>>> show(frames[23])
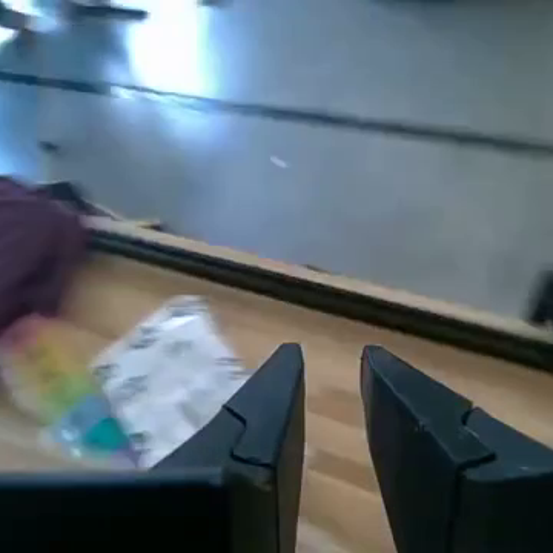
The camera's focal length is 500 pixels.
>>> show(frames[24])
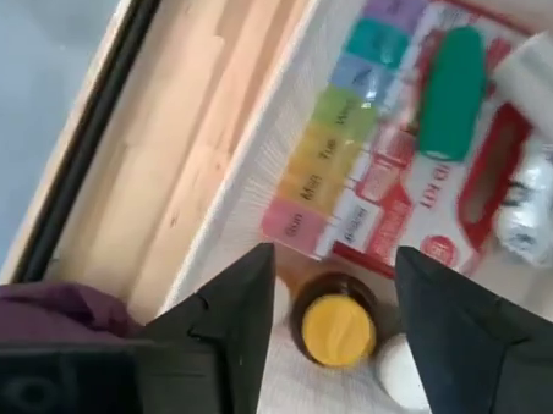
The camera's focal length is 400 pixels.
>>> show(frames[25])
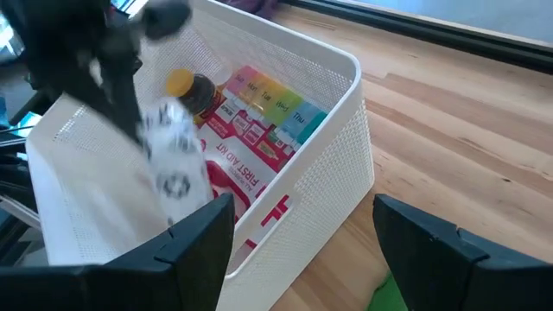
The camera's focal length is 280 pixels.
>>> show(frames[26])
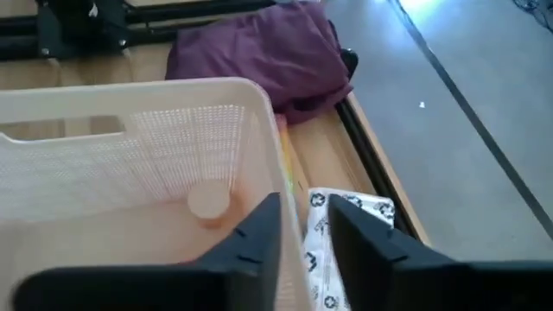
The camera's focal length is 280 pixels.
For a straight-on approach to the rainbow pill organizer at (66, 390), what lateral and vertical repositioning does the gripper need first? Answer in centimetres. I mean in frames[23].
21.1 centimeters left and 19.1 centimeters down.
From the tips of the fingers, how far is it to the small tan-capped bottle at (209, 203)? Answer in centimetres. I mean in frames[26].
About 21.7 centimeters.
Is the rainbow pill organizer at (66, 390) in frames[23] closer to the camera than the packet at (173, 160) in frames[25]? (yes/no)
No.
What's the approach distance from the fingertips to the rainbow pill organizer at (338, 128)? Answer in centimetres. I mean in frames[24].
About 21.4 centimeters.
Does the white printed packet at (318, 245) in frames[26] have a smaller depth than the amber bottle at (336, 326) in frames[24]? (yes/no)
No.
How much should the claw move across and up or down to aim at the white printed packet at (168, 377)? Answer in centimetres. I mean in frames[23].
11.5 centimeters left and 16.5 centimeters down.
